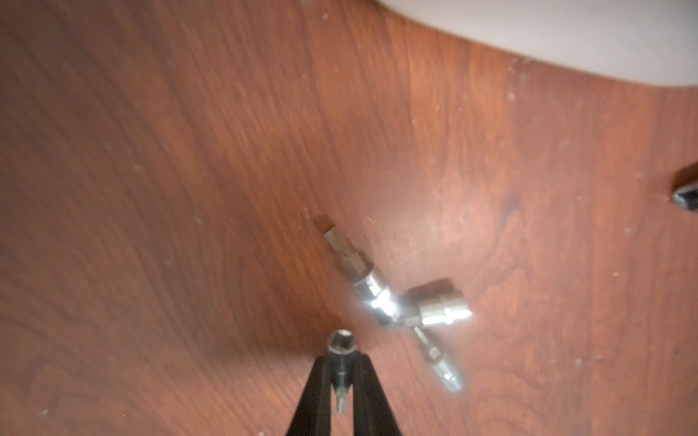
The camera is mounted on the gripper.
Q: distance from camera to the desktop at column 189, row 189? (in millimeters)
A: approximately 78 mm
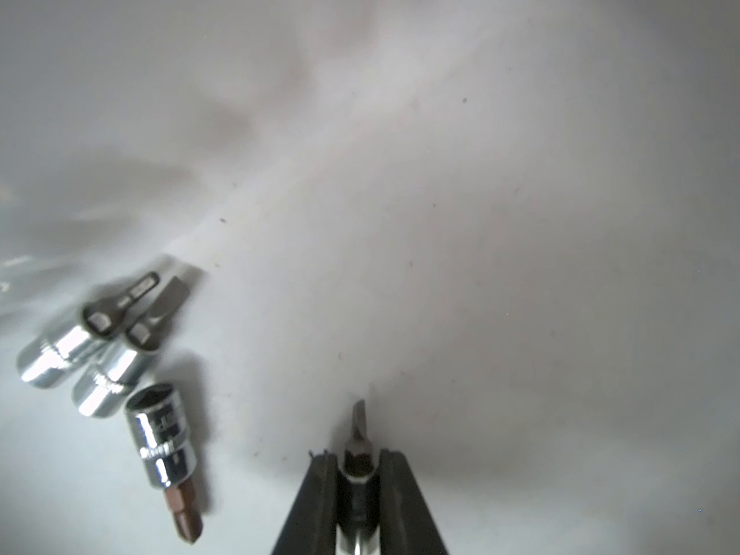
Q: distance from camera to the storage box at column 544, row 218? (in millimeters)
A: approximately 91 mm
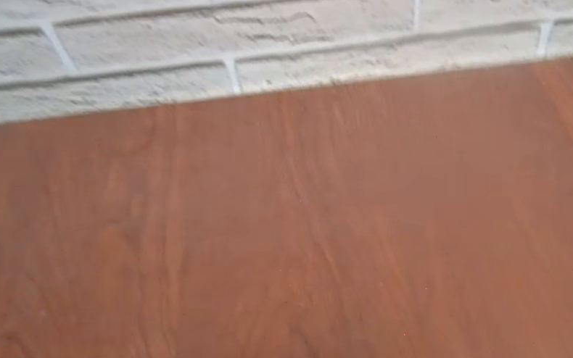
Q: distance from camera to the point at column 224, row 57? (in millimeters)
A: approximately 506 mm
